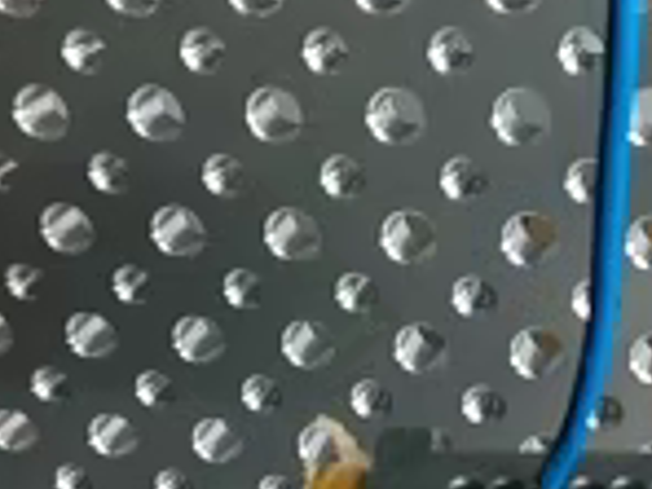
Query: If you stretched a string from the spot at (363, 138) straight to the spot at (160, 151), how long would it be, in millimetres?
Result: About 35 mm.
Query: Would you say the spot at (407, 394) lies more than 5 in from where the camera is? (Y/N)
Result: Y
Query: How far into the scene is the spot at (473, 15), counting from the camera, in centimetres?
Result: I'd estimate 19.8 cm.
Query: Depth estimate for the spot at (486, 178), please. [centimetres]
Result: Around 20.7 cm.
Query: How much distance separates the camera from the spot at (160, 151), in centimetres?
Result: About 22.6 cm.
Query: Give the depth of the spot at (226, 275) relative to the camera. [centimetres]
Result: The camera is 23.1 cm from the spot at (226, 275).
